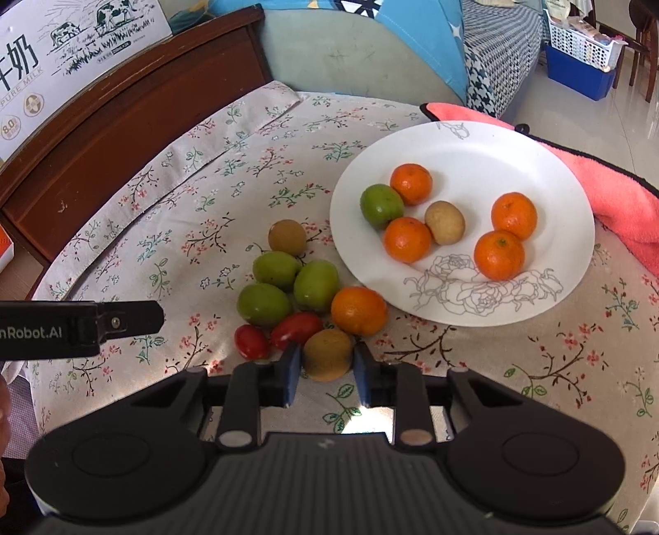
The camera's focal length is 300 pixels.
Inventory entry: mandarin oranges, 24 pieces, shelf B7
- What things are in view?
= Fruit, plate, flowered cloth, black gripper, basket
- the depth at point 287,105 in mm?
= 404
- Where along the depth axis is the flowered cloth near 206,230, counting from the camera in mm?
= 271
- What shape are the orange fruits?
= Round
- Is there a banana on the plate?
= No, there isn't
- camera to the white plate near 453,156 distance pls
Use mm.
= 240
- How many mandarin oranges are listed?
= 24 pieces
